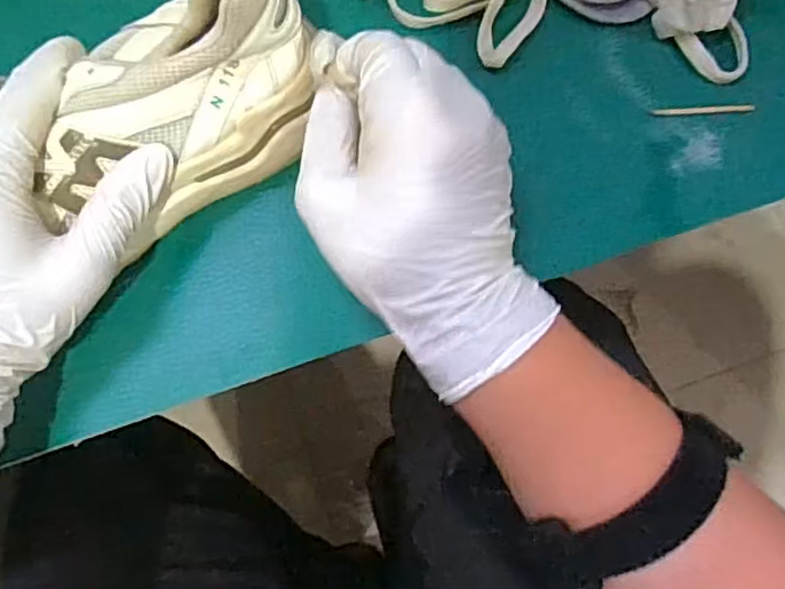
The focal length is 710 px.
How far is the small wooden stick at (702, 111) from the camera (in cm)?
35.6
